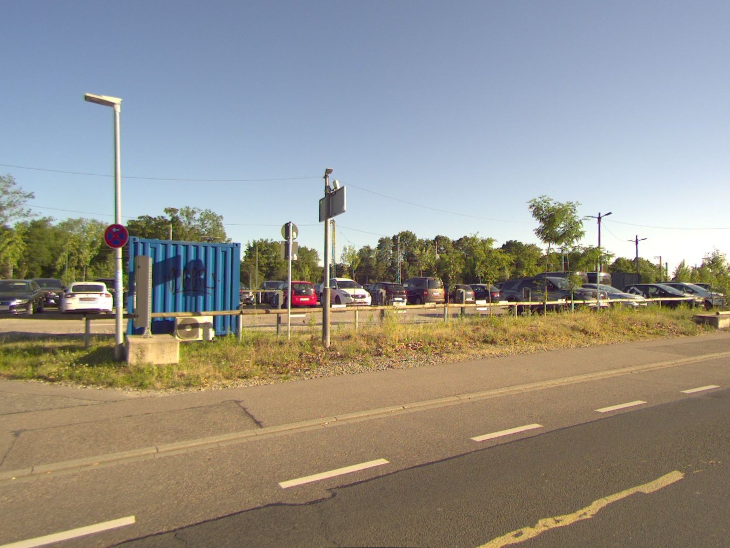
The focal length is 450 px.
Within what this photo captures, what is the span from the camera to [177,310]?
1055 centimetres

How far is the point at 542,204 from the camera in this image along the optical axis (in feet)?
48.7

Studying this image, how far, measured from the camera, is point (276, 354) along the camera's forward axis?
8.85m

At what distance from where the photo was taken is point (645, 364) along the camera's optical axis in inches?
350

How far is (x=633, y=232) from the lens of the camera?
5907 cm

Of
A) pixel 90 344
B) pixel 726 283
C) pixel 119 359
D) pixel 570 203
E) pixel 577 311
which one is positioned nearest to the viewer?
pixel 119 359

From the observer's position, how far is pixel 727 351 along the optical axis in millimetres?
10415

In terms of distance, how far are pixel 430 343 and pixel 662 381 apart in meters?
4.59

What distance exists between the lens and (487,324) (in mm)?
11897

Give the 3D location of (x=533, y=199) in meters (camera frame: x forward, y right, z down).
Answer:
(14.80, 5.61, -2.38)

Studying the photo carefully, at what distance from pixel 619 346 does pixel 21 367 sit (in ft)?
40.8

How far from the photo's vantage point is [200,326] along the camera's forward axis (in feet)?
34.0

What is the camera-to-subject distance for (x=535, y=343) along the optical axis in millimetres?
10833

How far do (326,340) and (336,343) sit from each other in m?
0.40

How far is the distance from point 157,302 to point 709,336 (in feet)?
49.6

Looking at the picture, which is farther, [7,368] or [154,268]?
[154,268]

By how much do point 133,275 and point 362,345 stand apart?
4549 millimetres

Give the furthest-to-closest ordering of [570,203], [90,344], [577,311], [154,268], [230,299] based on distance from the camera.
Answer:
1. [570,203]
2. [577,311]
3. [230,299]
4. [154,268]
5. [90,344]

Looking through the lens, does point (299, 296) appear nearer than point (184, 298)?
No

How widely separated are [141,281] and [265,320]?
8.70m

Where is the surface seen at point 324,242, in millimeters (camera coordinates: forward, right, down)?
(9610, -859, -652)

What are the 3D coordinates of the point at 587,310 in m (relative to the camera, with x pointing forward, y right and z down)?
(13.98, 7.06, 1.12)

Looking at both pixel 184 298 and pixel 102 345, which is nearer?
pixel 102 345
